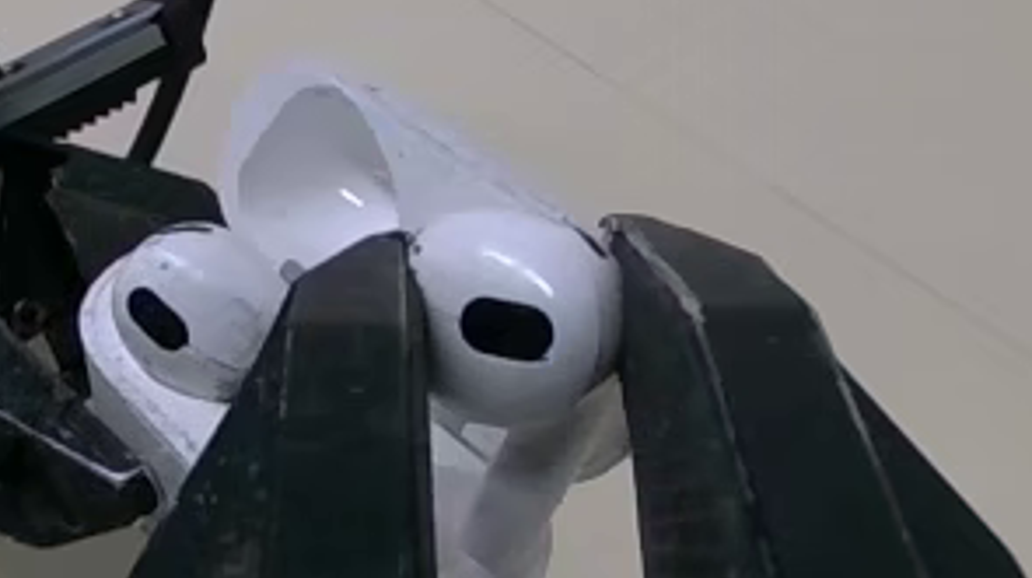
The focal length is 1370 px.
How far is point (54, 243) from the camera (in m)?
0.207
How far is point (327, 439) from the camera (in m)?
0.071
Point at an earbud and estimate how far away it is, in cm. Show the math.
Position in the image: (201, 296)
Opposite edges: (154, 381), (227, 233)
Span in the image = √((227 - 154)² + (381 - 233)²) = 165 px
Physical span ≈ 1.7 cm
Depth = focal length · physical span / span in the image = 1370 · 1.7 / 165 = 14.1 cm
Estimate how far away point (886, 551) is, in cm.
6.5
